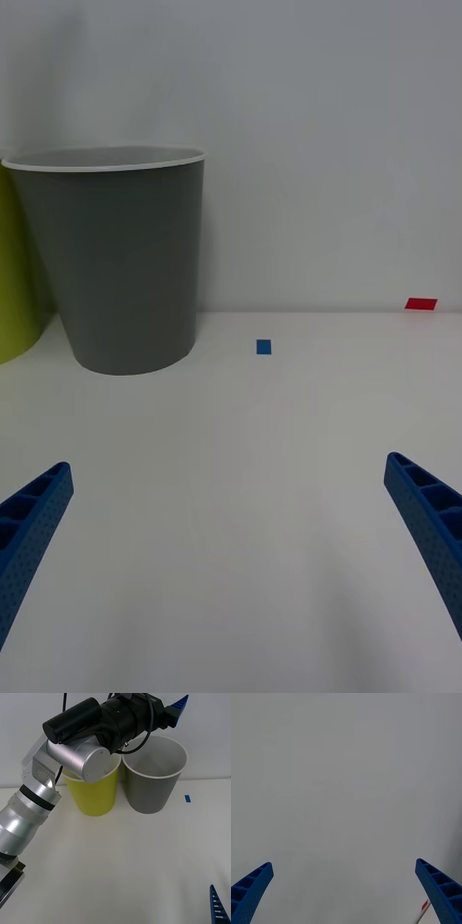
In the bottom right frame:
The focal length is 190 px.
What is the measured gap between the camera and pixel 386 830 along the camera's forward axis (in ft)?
1.13

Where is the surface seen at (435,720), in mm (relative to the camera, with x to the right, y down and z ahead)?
(191, -189, 405)

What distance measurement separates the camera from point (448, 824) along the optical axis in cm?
56.8

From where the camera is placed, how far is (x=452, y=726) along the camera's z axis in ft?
1.54

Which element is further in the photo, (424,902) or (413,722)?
(424,902)

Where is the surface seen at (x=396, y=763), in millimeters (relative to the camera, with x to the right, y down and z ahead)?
(88, -80, 333)

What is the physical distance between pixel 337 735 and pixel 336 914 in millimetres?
254

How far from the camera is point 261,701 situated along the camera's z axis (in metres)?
0.17

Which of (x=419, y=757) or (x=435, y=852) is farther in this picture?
(x=435, y=852)

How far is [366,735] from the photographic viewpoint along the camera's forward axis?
0.885 ft

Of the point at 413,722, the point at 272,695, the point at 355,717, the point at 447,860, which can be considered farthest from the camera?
the point at 447,860

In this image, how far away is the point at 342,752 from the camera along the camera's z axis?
24.4 centimetres

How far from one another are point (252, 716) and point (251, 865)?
13.8 centimetres

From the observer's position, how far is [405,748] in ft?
1.13

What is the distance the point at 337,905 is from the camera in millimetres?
281

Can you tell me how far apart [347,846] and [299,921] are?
115 mm

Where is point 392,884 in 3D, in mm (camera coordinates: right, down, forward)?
(97, 159, 391)

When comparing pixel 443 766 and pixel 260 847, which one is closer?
pixel 260 847

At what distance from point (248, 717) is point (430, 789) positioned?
402 millimetres

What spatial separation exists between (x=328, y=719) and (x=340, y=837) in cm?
15.0

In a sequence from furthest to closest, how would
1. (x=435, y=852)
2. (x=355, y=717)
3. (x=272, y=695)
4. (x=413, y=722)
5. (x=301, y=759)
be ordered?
(x=435, y=852)
(x=413, y=722)
(x=355, y=717)
(x=301, y=759)
(x=272, y=695)

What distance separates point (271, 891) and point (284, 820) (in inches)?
3.08

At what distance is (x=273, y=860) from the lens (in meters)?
0.20
